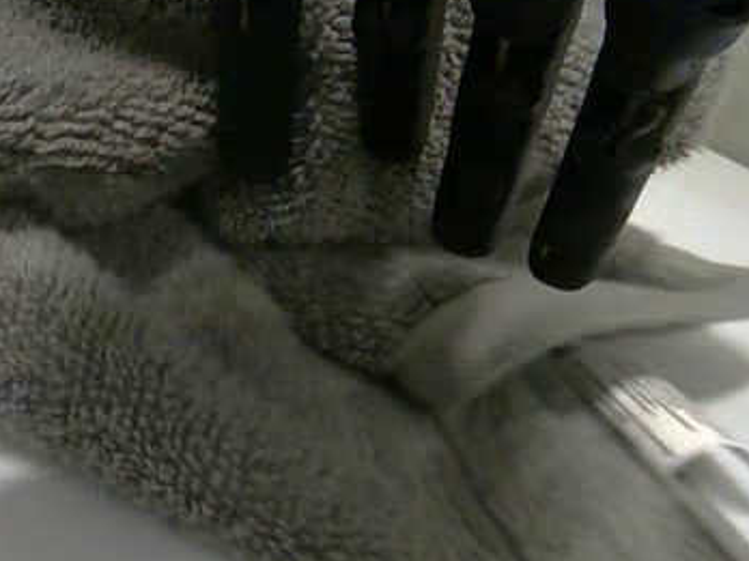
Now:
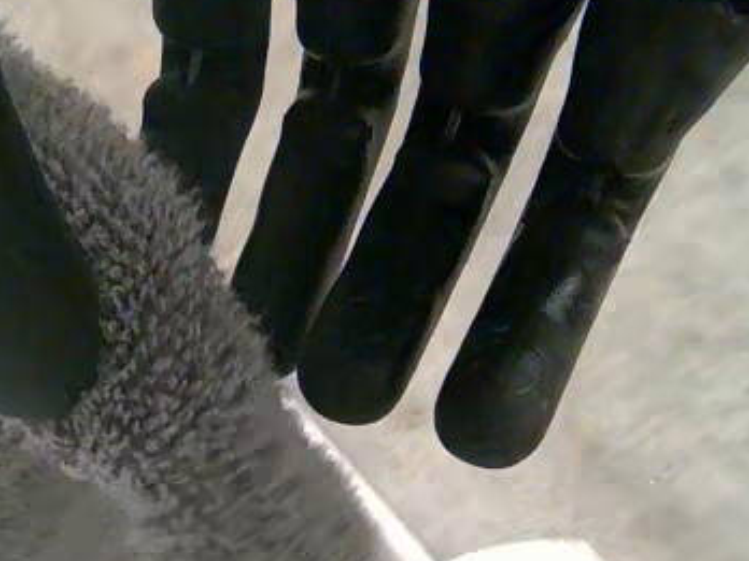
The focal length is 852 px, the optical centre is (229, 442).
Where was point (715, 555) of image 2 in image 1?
out of view
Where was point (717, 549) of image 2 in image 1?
out of view
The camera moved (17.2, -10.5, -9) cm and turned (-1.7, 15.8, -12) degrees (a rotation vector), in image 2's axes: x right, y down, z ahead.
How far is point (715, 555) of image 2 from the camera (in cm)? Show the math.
Match in image 1: out of view, so can't triangulate
Depth by eye ≈ 59.7 cm
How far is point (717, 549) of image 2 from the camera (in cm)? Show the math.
Match in image 1: out of view, so can't triangulate
Depth by eye ≈ 59.6 cm
